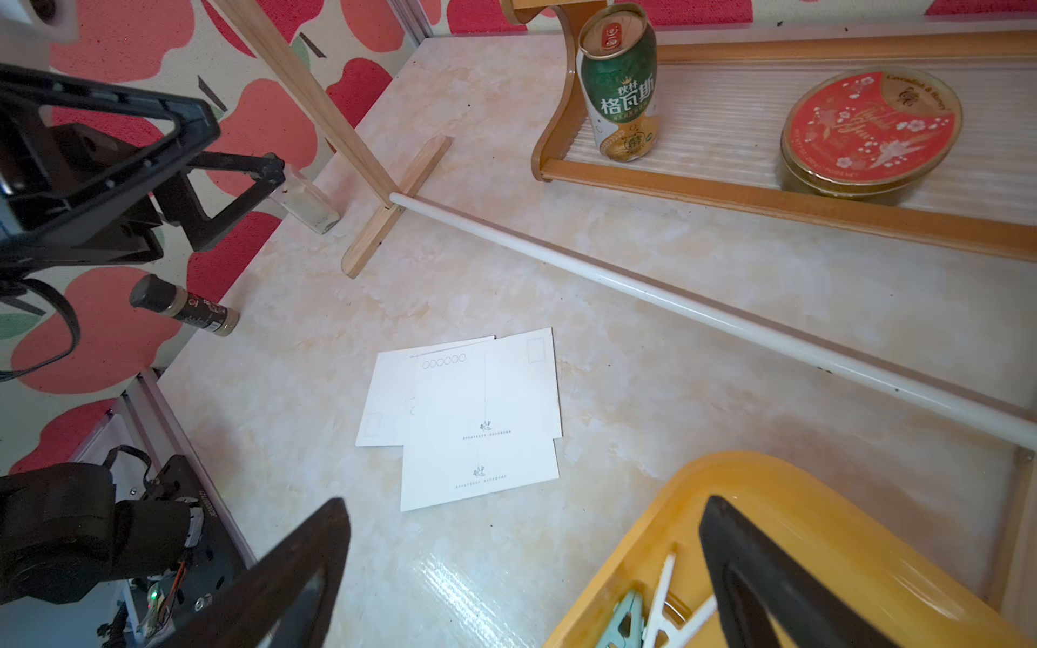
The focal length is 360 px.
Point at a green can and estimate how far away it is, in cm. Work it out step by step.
Pixel: (617, 61)
Edges: (581, 83), (655, 81)
Size in the image = √((655 − 581)² + (83 − 81)²) = 74 px
Physical size ≈ 6.1 cm
Distance = focal length × physical size ÷ size in the image = 360 × 6.1 ÷ 74 = 29.7 cm
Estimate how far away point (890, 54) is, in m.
0.320
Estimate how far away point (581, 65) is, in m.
0.305
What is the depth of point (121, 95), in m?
0.141
